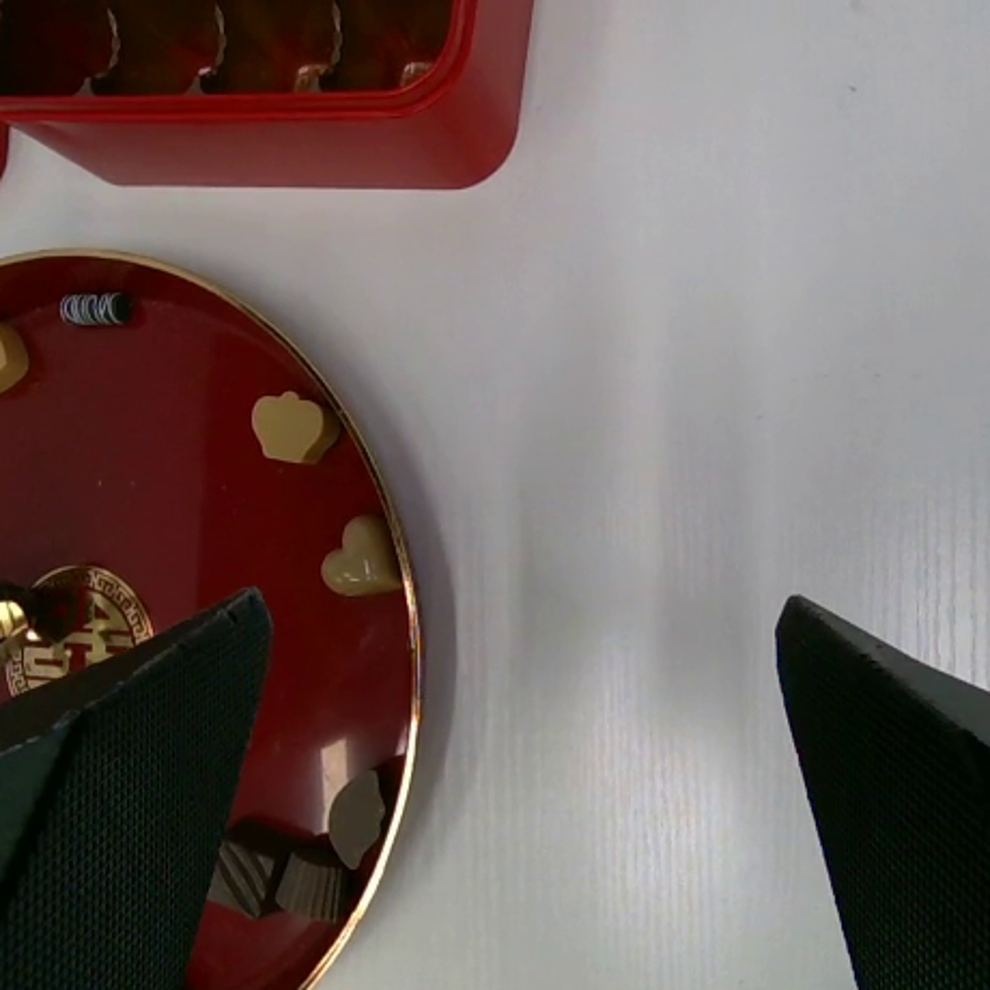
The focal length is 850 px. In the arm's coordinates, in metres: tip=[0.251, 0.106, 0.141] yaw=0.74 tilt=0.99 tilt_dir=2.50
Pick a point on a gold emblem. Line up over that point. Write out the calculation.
Gold emblem: at (112, 625)
Spot straight below the gripper: (636, 607)
Offset right in the image ≈ -0.199 m
Offset up in the image ≈ -0.010 m
Image right, in the arm's axes = (cos(yaw), sin(yaw)) = (cos(0.74), sin(0.74)) = (0.738, 0.674)
Image up, in the arm's axes = (-sin(yaw), cos(yaw)) = (-0.674, 0.738)
Move = offset right × image right + offset up × image up = -0.199 × (0.738, 0.674) + (-0.010) × (-0.674, 0.738) = (-0.140, -0.142) m
New position = tip + move = (0.251, 0.106) + (-0.140, -0.142) = (0.111, -0.036) m
Length of the move = √((-0.140)² + (-0.142)²) = 0.199 m
Already lined up (within 0.02 m)? 0.199 ≥ 0.02, so no
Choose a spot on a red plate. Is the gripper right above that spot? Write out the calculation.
Red plate: at (117, 463)
Spot straight below the gripper: (636, 607)
Offset right in the image ≈ -0.200 m
Offset up in the image ≈ 0.053 m
Image right, in the arm's axes = (cos(yaw), sin(yaw)) = (cos(0.74), sin(0.74)) = (0.738, 0.674)
Image up, in the arm's axes = (-sin(yaw), cos(yaw)) = (-0.674, 0.738)
Move = offset right × image right + offset up × image up = -0.200 × (0.738, 0.674) + 0.053 × (-0.674, 0.738) = (-0.183, -0.096) m
New position = tip + move = (0.251, 0.106) + (-0.183, -0.096) = (0.068, 0.010) m
Length of the move = √((-0.183)² + (-0.096)²) = 0.207 m
Lined up (within 0.02 m)? 0.207 ≥ 0.02, so no
